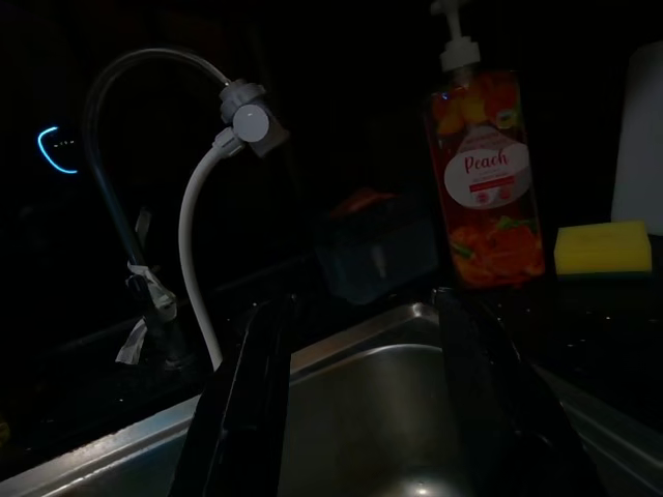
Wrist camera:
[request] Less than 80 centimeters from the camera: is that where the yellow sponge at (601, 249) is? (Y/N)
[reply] Y
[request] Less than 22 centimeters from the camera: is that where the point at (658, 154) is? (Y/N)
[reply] N
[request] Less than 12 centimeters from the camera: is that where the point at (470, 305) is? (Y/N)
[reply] Y
